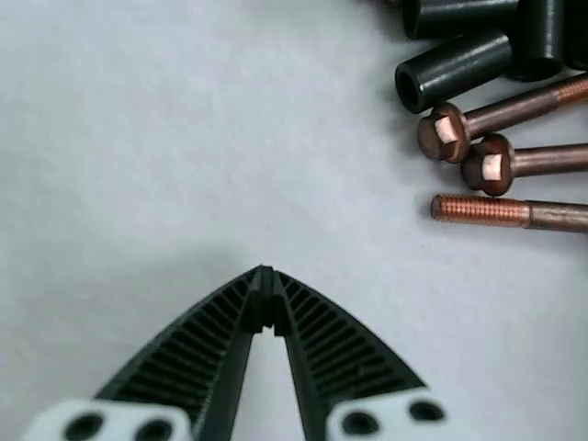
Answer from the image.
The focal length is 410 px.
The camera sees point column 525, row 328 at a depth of 14.2 cm.
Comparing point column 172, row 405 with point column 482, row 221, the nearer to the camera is point column 172, row 405.
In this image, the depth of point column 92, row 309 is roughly 14.1 cm.
